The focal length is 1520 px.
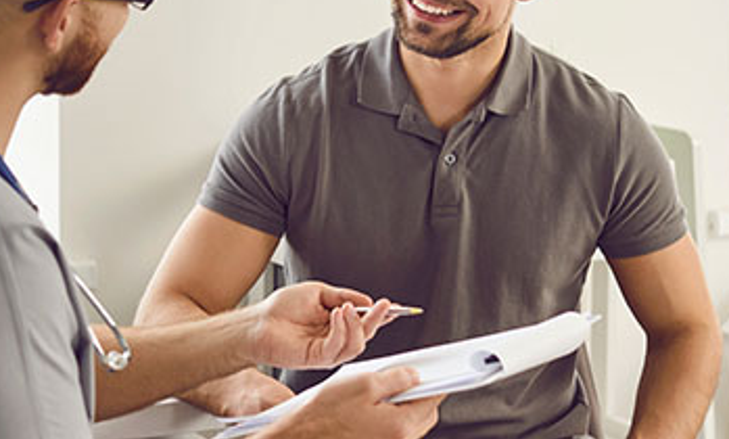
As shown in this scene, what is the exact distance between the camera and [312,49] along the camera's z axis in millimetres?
2288

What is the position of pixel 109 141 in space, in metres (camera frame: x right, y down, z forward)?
(-0.36, -0.11, 2.14)

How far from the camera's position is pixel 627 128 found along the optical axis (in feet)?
5.93

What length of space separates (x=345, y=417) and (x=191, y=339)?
318mm

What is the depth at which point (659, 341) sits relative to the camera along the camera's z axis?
1828 millimetres

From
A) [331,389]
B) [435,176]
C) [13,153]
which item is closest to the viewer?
[331,389]

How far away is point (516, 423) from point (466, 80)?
41cm

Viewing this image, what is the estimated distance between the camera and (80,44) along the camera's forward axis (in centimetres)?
119

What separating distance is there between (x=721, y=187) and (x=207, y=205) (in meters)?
1.22

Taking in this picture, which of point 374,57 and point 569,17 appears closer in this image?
point 374,57

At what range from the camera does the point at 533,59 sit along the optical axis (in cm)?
186

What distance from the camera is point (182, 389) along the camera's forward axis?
4.96 feet

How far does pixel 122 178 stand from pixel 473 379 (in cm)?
101

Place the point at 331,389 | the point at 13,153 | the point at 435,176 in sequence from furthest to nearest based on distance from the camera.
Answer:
the point at 13,153 → the point at 435,176 → the point at 331,389

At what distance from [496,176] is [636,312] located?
255 millimetres

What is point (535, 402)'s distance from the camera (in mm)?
1779

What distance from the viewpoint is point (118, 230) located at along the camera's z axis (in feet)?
7.11

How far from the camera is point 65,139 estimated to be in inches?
82.8

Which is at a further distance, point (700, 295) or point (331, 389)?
point (700, 295)

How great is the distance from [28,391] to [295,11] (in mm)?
1314

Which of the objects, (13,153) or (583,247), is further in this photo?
(13,153)

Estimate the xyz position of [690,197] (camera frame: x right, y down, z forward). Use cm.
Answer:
(50, -3, 237)

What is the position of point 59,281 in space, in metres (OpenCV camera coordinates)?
(-0.22, 0.05, 1.10)
